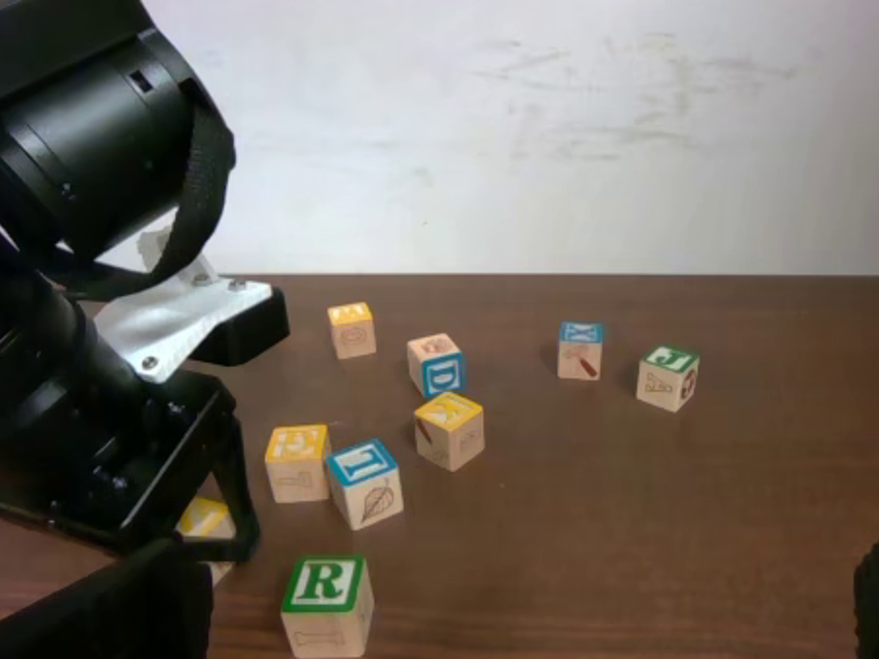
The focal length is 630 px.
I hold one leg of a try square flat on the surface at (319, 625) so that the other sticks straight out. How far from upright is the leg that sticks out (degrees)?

90

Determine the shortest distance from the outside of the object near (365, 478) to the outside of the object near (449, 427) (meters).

0.034

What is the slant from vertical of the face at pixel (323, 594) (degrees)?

89

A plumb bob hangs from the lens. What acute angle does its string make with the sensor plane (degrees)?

28

